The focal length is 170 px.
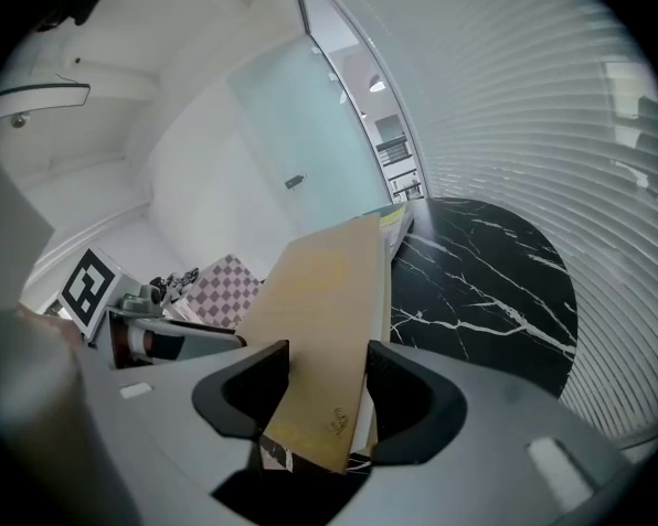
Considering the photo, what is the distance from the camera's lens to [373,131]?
2.118m

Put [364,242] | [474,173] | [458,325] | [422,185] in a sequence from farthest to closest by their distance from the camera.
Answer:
[422,185], [474,173], [458,325], [364,242]

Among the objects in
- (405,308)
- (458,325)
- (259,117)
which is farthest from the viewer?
(259,117)

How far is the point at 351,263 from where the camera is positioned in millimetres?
132

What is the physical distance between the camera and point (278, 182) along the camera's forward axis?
5.064 feet

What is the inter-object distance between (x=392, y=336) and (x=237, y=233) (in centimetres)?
205.6

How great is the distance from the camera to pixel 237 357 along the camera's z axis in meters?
0.065

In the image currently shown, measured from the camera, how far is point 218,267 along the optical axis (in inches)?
48.41

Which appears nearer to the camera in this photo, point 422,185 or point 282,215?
point 422,185

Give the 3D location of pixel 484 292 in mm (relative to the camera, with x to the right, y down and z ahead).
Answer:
(233, 46, 194)

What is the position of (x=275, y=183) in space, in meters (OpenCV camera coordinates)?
(-0.545, -0.805, 1.551)

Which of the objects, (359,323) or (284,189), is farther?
(284,189)

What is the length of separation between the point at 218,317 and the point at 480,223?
150.3 centimetres

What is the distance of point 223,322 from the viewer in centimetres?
111.3

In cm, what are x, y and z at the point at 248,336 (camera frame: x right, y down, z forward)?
(-6.9, 6.4, 12.9)

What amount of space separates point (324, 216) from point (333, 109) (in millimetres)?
1056

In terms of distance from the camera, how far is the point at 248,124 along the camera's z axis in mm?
1253

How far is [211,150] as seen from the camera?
1368mm

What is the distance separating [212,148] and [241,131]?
1.266 ft

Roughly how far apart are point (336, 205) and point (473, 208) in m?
1.396

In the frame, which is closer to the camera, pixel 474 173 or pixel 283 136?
pixel 474 173

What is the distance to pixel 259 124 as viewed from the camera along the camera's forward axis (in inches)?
49.55

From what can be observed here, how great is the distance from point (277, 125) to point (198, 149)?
3.194 feet
